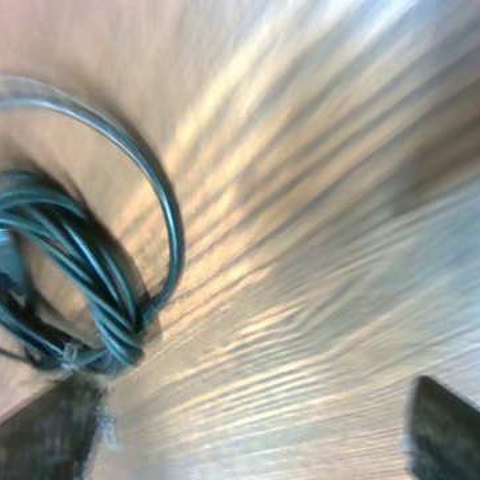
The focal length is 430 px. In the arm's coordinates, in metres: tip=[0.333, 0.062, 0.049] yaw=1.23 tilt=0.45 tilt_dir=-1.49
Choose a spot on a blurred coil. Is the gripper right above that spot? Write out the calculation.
Blurred coil: pixel (51, 294)
Spot straight below the gripper: (335, 252)
Error right in the picture ≈ -0.152 m
Error up in the picture ≈ -0.075 m
Picture right, in the arm's axes = (cos(yaw), sin(yaw)) = (cos(1.23), sin(1.23)) = (0.334, 0.942)
Picture up, in the arm's axes = (-sin(yaw), cos(yaw)) = (-0.942, 0.334)
Move = error right × picture right + error up × picture up = -0.152 × (0.334, 0.942) + (-0.075) × (-0.942, 0.334) = (0.020, -0.168) m
Goal = tip + move = (0.333, 0.062) + (0.020, -0.168) = (0.353, -0.106) m
Distance to move = √(0.020² + (-0.168)²) = 0.169 m
Lined up (within 0.02 m)? 0.169 ≥ 0.02, so no
